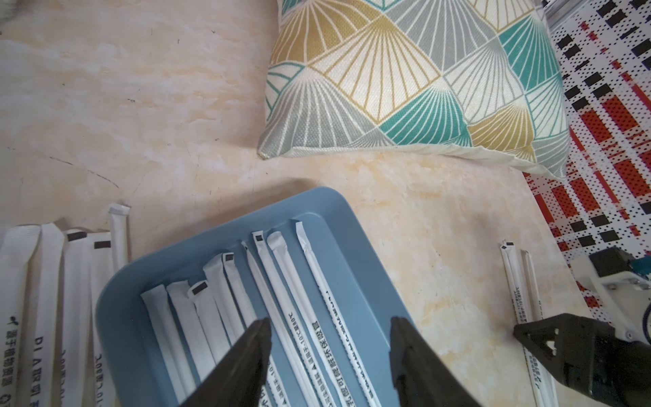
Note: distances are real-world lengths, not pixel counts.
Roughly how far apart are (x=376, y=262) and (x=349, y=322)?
60 mm

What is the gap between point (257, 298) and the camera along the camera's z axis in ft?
0.628

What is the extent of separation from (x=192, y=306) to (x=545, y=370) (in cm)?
44.1

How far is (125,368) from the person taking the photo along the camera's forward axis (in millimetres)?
126

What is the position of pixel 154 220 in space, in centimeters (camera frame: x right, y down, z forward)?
(-13.9, 1.4, 18.3)

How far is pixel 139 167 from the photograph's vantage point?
0.192 metres

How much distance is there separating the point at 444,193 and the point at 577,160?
1.248 feet

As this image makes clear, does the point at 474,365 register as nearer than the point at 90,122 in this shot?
No

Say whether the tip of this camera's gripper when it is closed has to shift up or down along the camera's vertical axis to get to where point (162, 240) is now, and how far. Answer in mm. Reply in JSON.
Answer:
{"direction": "up", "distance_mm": 21}

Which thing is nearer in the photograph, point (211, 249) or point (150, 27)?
point (211, 249)

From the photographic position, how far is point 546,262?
422 mm

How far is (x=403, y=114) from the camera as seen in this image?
0.197 metres

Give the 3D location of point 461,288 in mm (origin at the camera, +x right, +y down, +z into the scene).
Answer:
(176, 108, 303)

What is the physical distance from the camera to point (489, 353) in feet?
0.925

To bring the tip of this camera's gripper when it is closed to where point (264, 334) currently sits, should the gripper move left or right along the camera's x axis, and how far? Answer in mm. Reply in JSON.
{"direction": "left", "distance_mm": 25}

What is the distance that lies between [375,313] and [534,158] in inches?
11.24

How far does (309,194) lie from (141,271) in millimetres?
131

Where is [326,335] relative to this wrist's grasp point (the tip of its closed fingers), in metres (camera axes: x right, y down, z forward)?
(-0.003, 0.062, 0.109)

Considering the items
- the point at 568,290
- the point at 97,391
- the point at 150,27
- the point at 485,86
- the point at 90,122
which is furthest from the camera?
the point at 568,290

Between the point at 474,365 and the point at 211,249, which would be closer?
the point at 211,249

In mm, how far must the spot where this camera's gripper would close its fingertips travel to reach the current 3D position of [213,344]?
118

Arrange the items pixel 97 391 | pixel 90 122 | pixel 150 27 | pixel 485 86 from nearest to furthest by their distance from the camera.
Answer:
pixel 97 391
pixel 90 122
pixel 485 86
pixel 150 27

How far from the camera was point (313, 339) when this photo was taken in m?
0.197

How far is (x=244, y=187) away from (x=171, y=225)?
6.7cm

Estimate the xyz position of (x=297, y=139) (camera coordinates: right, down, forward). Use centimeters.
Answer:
(-2.4, -4.4, 17.6)

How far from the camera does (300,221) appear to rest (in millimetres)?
234

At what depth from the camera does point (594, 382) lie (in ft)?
0.700
